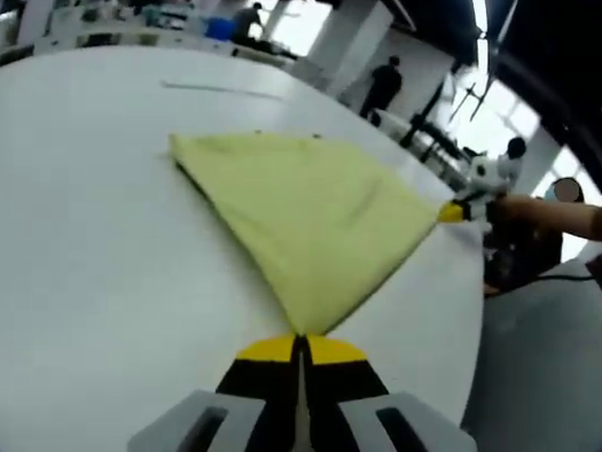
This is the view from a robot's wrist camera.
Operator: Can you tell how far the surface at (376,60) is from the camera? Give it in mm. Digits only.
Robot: 3920
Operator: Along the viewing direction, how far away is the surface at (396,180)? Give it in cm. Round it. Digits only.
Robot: 41
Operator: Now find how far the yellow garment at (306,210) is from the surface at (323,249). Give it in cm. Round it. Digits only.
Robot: 4
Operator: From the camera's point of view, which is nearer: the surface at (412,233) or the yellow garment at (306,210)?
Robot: yellow garment at (306,210)
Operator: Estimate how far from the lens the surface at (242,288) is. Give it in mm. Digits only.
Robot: 134
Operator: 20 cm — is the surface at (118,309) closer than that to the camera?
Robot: Yes
